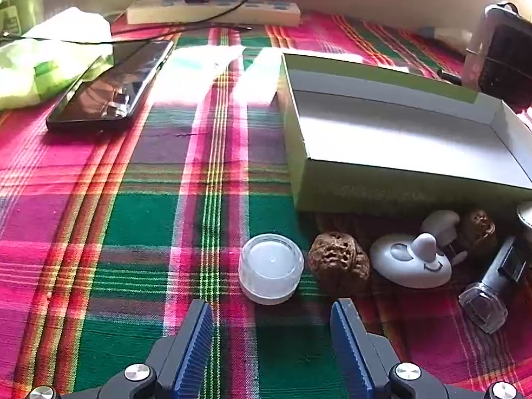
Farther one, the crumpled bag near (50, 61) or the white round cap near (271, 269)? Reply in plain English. Depth comparison of the crumpled bag near (50, 61) and the white round cap near (271, 269): the farther is the crumpled bag.
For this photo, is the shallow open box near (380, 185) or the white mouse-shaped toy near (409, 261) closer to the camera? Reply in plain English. Comparing the shallow open box near (380, 185) and the white mouse-shaped toy near (409, 261), the smaller distance from the camera belongs to the white mouse-shaped toy.
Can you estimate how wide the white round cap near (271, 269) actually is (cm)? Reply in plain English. Edge to edge, the white round cap near (271, 269) spans 2.7 centimeters.
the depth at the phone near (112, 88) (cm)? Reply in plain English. From the viewpoint of this photo, the phone near (112, 88) is 25.2 centimeters away.
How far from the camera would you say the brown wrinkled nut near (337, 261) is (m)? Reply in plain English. The distance from the camera to the brown wrinkled nut near (337, 261) is 0.136 meters.
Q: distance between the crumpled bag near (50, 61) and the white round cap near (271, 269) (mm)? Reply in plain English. Straight-line distance, the crumpled bag near (50, 61) to the white round cap near (271, 269): 263 millimeters.
